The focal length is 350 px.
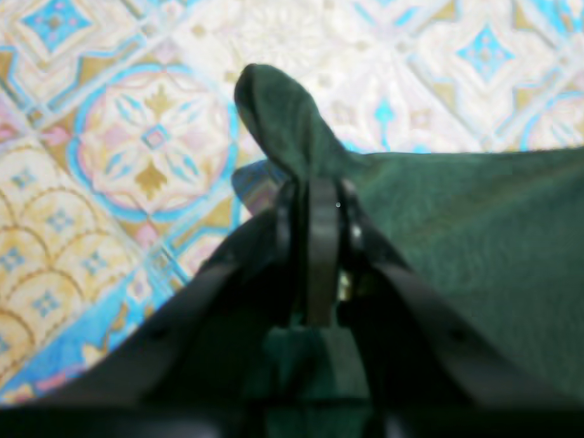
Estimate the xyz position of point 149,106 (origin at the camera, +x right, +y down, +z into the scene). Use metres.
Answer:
(-0.077, -0.061, 0.193)

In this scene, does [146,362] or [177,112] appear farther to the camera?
[177,112]

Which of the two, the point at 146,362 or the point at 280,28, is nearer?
the point at 146,362

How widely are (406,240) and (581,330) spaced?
104mm

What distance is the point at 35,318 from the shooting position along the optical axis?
17.6 cm

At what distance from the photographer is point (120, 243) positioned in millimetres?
182

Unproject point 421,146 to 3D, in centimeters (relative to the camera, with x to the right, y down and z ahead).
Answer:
(7.3, -4.0, 18.9)

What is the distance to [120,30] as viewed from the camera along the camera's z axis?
0.200 meters

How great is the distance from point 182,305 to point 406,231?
0.411 ft

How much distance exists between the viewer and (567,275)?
0.553 feet

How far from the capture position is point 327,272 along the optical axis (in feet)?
0.311

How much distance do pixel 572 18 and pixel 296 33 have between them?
0.175 metres

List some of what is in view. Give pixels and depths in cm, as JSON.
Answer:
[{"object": "shirt", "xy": [537, 245], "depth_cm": 16.9}]

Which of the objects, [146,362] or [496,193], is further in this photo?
[496,193]

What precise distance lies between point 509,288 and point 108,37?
0.834 ft

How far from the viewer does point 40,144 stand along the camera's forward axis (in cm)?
19.0

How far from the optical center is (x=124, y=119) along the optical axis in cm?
19.2

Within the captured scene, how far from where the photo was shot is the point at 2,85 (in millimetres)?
195
